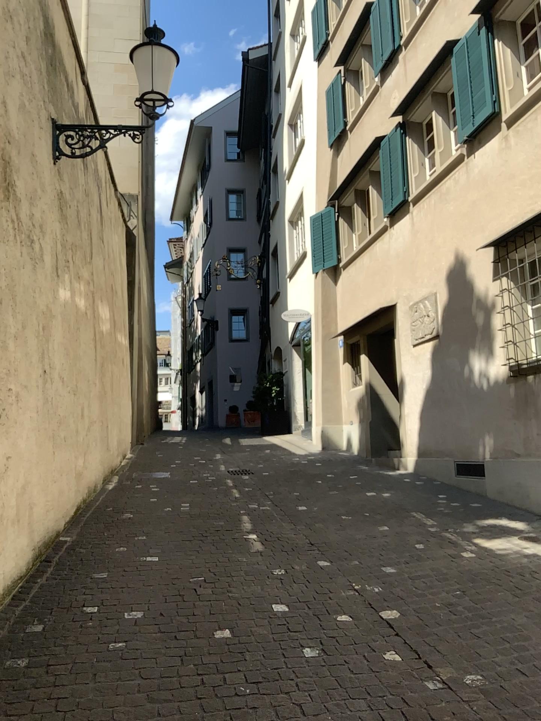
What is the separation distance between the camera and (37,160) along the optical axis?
469 cm

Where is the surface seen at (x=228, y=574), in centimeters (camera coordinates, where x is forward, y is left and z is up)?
(428, 31, -153)

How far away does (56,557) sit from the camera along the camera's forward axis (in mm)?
4477

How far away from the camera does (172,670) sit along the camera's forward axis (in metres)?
2.92

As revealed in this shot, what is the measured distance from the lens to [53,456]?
470 cm

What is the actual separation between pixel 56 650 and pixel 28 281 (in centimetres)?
252

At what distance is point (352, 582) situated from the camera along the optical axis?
414 cm

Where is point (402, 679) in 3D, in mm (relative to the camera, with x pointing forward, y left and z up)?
(2893, -629, -1536)

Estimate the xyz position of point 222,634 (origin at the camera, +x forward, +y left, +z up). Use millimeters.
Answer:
(3324, 270, -1516)

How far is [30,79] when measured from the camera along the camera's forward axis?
4.77 m

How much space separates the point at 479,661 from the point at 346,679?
71 cm

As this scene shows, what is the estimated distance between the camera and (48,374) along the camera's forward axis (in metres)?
4.70

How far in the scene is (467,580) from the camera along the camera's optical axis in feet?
13.6

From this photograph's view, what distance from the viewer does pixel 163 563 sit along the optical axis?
4473 millimetres

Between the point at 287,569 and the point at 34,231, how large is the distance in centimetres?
314
